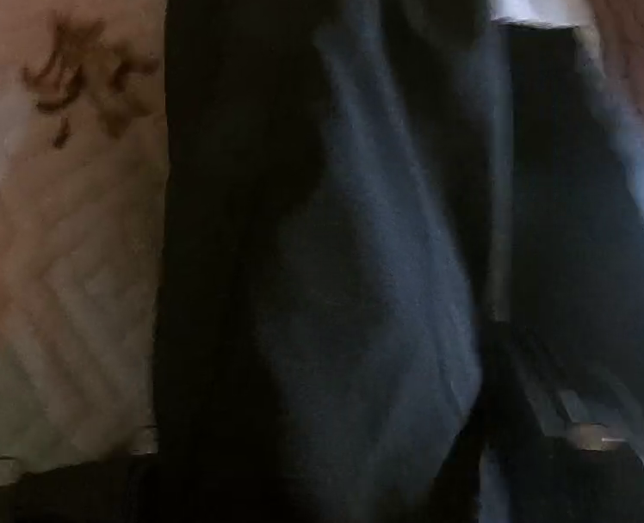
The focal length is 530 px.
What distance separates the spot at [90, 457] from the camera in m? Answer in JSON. {"answer_m": 0.107}
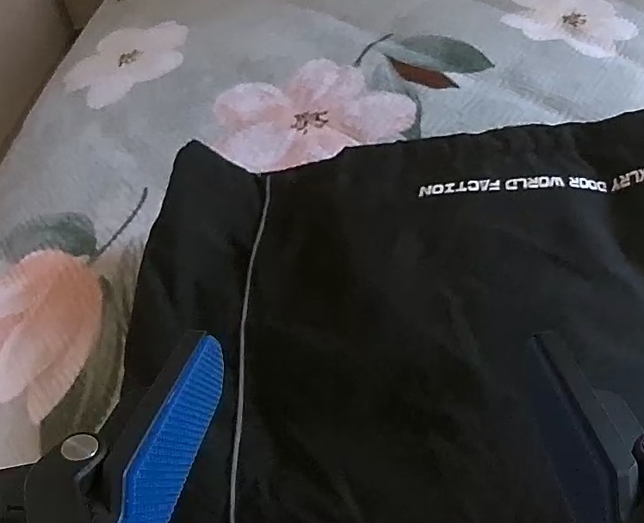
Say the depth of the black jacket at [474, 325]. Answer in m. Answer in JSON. {"answer_m": 0.256}
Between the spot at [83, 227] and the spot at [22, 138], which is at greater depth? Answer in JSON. {"answer": "spot at [22, 138]"}
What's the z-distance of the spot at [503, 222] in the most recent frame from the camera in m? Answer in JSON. {"answer_m": 0.286}
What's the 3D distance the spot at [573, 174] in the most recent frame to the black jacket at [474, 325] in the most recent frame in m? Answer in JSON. {"answer_m": 0.127}
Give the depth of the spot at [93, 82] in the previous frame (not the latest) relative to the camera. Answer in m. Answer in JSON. {"answer_m": 0.119}
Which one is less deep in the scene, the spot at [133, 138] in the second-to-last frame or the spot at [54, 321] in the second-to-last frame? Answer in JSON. {"answer": "spot at [54, 321] in the second-to-last frame"}
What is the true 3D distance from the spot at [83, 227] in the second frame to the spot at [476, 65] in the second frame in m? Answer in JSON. {"answer_m": 0.448}
